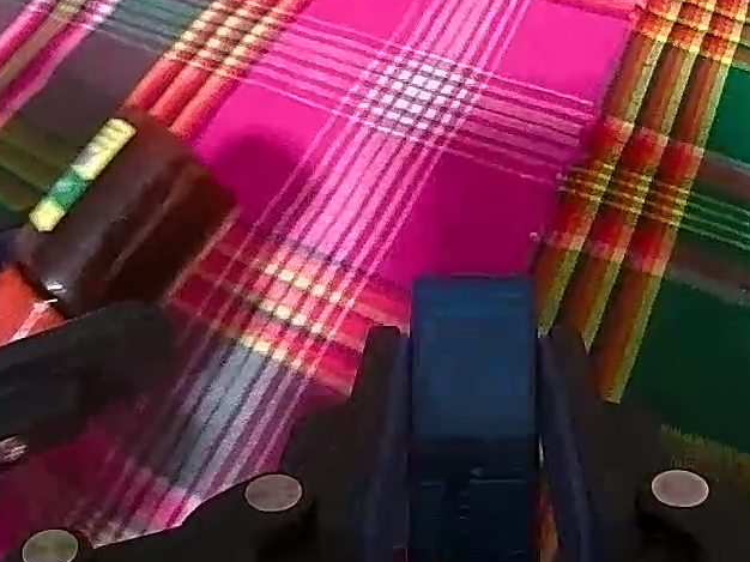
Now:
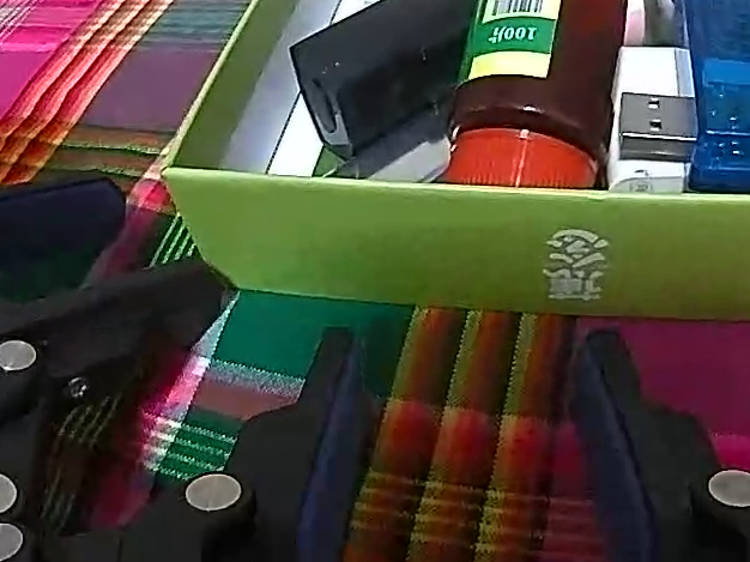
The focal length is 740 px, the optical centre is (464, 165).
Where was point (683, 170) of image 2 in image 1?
out of view
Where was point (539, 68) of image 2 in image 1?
out of view
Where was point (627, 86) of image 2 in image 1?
out of view
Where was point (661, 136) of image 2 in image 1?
out of view
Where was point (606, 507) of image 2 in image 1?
on the gripper
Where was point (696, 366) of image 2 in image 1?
out of view
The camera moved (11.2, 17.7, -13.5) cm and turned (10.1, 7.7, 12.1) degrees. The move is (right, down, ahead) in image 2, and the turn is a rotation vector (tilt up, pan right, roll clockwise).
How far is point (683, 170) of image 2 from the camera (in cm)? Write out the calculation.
Match in image 1: out of view, so can't triangulate
Depth ≈ 13.3 cm
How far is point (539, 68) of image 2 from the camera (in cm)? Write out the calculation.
Match in image 1: out of view, so can't triangulate
Depth ≈ 12.9 cm
